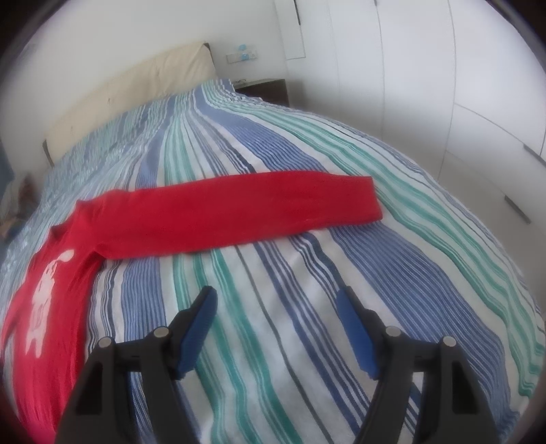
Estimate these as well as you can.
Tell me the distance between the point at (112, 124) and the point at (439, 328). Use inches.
69.2
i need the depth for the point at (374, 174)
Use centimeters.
20.8
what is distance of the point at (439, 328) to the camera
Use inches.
3.7
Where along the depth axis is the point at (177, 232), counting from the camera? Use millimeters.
205
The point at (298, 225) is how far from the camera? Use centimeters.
18.0
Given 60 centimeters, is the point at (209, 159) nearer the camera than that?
Yes.
